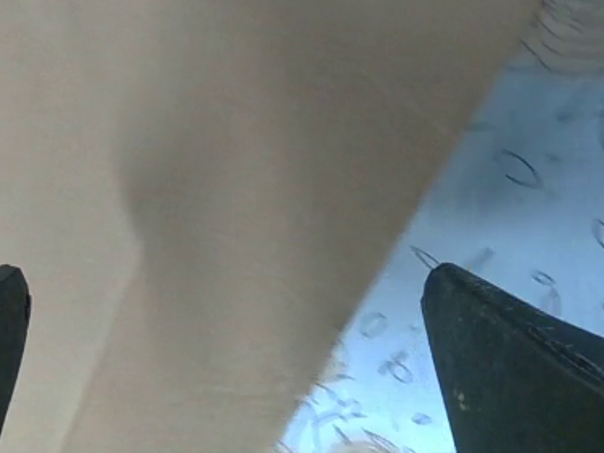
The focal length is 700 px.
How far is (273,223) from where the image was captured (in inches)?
7.36

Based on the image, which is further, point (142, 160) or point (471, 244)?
point (142, 160)

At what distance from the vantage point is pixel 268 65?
0.172m

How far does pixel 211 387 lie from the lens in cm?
21.6

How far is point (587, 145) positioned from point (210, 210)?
0.316 ft

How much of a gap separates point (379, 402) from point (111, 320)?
88 mm

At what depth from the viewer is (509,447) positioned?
0.111 metres

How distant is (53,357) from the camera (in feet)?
0.762

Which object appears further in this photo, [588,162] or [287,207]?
[287,207]

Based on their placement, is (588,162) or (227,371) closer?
(588,162)

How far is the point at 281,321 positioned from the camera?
0.645 ft

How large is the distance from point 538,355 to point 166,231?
0.126 metres

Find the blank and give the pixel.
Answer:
(73, 91)

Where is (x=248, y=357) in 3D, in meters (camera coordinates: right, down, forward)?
(-0.016, 0.038, 0.206)

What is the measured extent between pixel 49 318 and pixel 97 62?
0.090 m

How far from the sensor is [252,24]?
0.556 ft

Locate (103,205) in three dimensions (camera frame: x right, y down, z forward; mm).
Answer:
(-60, -6, 203)

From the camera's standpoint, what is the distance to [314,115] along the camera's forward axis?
0.171 meters
